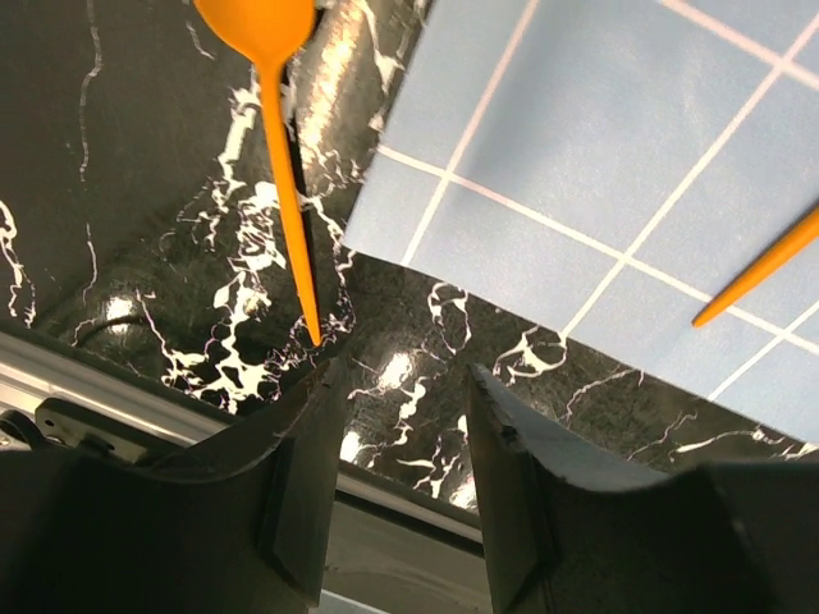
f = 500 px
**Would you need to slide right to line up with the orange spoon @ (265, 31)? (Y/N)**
N

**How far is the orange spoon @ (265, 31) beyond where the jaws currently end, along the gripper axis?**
about 4.1 in

